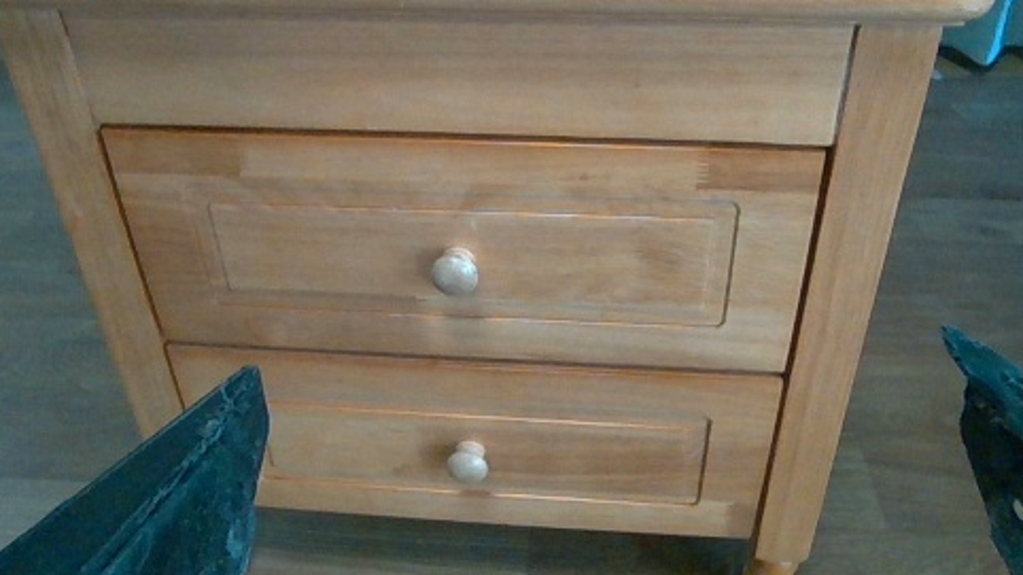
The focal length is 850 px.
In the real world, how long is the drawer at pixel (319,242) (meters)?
0.365 m

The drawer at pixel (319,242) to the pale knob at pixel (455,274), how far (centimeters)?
8.0 cm

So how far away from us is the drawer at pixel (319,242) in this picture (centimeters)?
46.0 cm

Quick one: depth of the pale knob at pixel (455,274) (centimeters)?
43.9 cm

